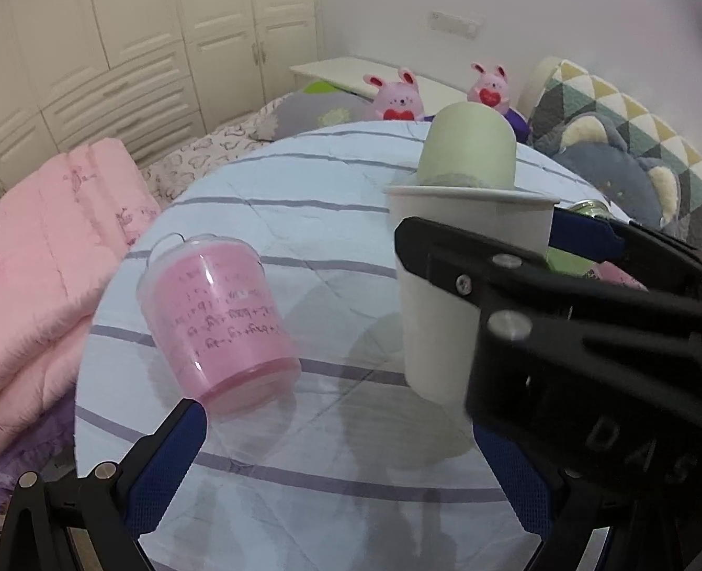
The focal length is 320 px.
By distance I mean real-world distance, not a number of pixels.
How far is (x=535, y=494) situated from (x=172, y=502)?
0.154 meters

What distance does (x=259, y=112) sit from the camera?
4.185ft

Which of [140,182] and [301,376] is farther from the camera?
[140,182]

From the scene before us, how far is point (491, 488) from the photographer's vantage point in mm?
124

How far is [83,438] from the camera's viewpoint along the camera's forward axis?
12.5 centimetres

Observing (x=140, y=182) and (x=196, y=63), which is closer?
(x=140, y=182)

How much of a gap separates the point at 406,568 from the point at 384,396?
8.8cm

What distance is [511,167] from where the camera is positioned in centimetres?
20.9

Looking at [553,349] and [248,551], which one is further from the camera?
[248,551]

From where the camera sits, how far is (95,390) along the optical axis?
0.144 meters

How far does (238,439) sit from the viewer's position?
136 mm

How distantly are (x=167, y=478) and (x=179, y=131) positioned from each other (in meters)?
1.832

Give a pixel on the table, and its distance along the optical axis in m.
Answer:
(293,488), 0.124 m

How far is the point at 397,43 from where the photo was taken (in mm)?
1196

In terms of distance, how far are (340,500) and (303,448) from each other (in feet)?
0.101

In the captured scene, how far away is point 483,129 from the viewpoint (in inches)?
7.92

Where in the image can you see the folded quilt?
(15, 289)

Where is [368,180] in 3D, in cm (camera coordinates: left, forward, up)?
(-1.5, 26.1, 8.8)

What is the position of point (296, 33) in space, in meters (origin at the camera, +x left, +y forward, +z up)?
(0.292, 1.446, 1.483)
